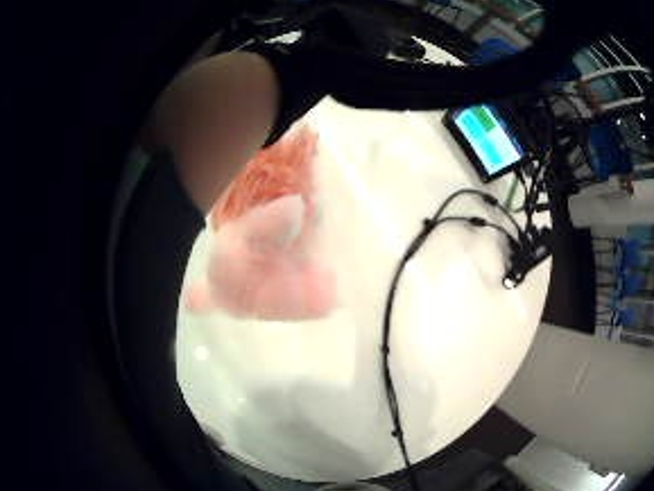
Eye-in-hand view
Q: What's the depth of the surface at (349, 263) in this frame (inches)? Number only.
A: 7.8
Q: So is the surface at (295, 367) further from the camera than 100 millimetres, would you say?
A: yes
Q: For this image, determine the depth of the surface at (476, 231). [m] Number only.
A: 0.188
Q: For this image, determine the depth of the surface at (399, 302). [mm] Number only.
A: 191
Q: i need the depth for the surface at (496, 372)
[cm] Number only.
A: 16.2
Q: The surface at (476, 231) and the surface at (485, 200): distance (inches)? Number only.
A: 2.2
